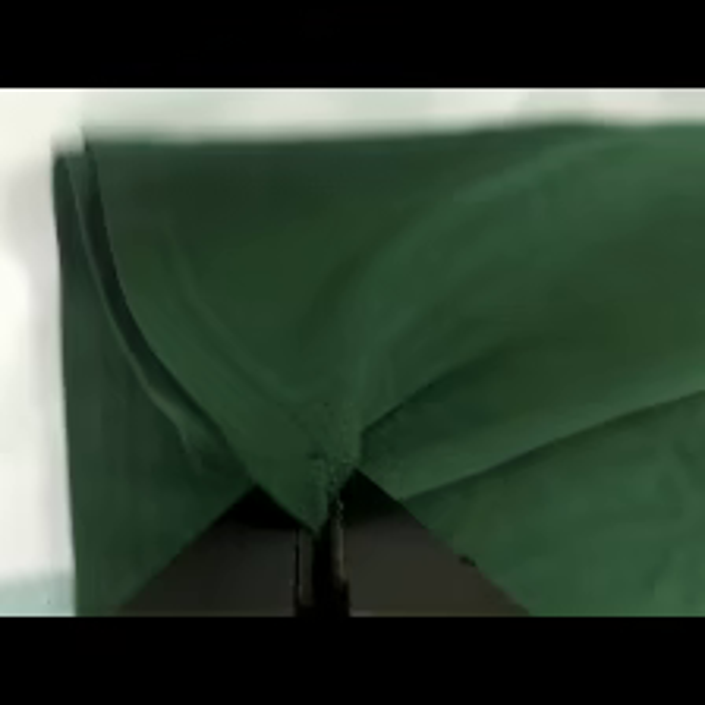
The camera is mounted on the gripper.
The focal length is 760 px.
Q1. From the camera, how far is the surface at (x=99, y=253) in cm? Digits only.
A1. 20.7

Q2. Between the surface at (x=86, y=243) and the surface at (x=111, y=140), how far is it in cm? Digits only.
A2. 2.9

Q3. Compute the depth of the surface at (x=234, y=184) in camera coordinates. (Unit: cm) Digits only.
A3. 22.6

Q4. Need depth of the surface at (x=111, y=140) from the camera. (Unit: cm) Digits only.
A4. 20.4

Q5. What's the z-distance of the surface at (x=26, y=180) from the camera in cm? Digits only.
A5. 19.5

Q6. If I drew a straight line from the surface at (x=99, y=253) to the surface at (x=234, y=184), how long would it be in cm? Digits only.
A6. 4.6

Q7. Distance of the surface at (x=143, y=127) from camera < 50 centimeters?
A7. yes

